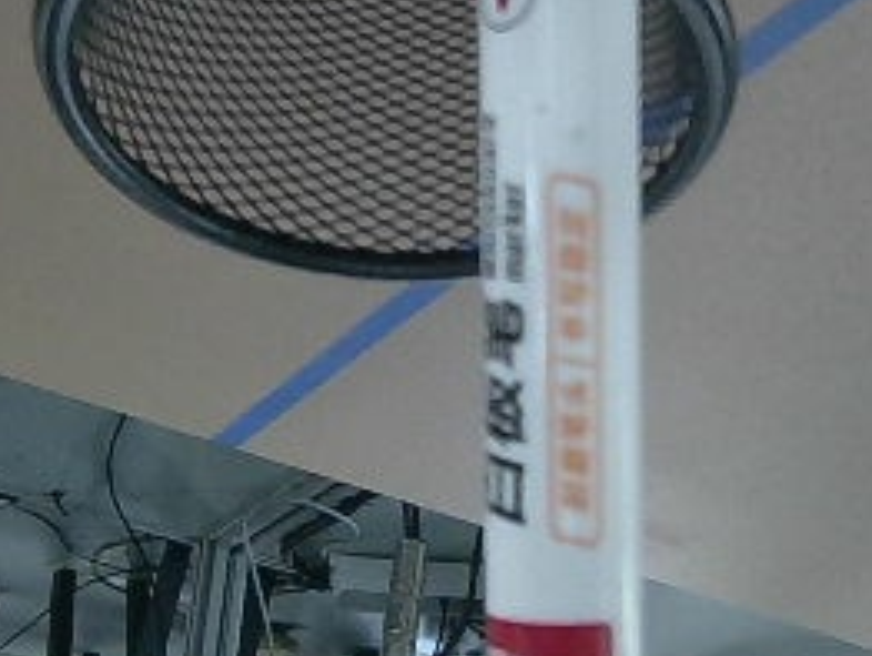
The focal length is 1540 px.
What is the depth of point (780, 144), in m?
0.40
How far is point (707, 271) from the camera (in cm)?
45.3
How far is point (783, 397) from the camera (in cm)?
52.0
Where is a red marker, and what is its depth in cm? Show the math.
Location: (547, 437)
Edges: (488, 451), (642, 448)
Size in the image = √((642 - 488)² + (451 - 448)²) = 154 px
Real size ≈ 1.3 cm
Depth = focal length × real size / size in the image = 1540 × 1.3 / 154 = 13.0 cm
